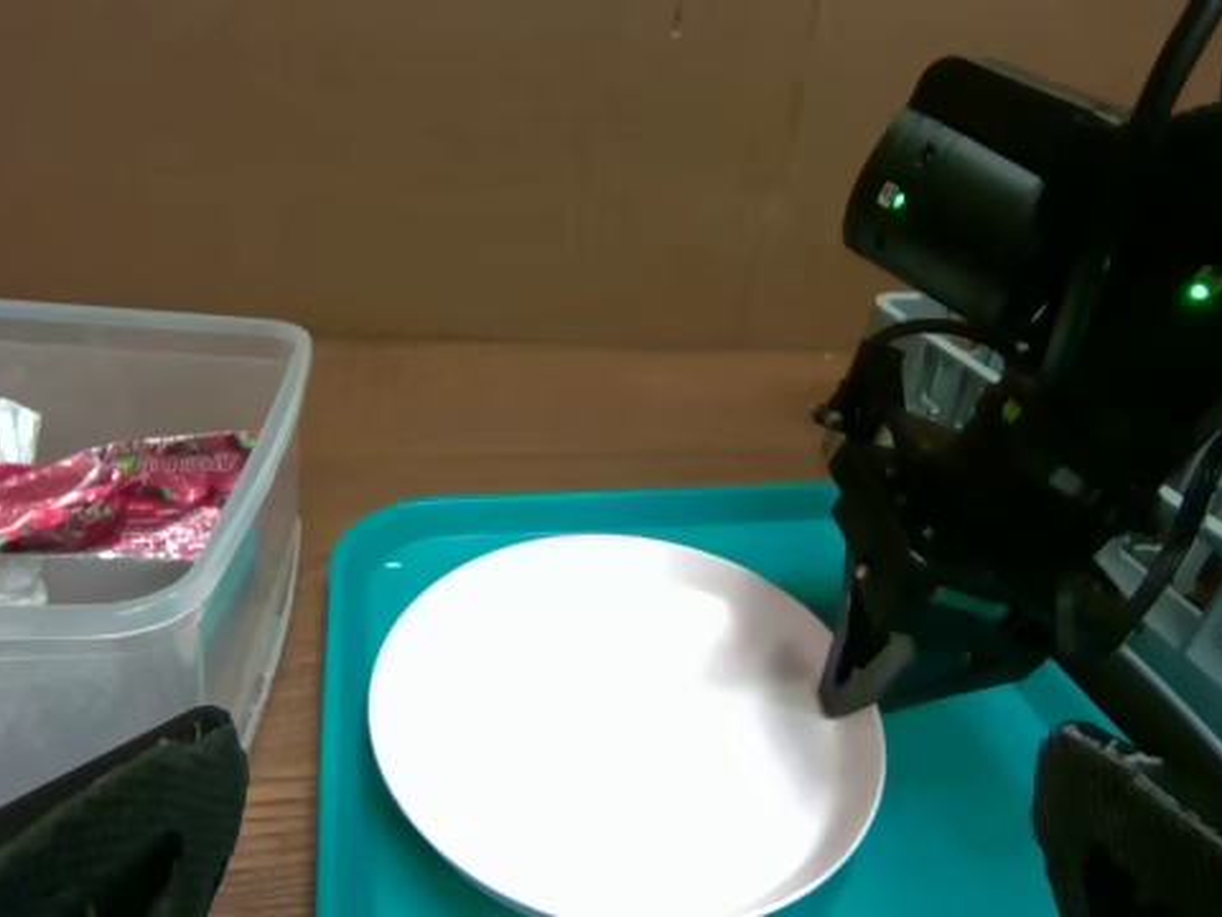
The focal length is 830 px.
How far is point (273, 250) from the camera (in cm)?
55.3
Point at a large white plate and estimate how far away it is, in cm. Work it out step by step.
Location: (622, 767)
Edges: (370, 725), (879, 725)
Apparent size = 879 - 370 = 509 px
True size ≈ 18.3 cm
Distance = focal length × true size / apparent size = 830 × 18.3 / 509 = 29.8 cm
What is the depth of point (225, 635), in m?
0.235
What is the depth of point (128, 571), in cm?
31.1
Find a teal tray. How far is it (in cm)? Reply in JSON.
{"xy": [950, 862], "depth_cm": 28.5}
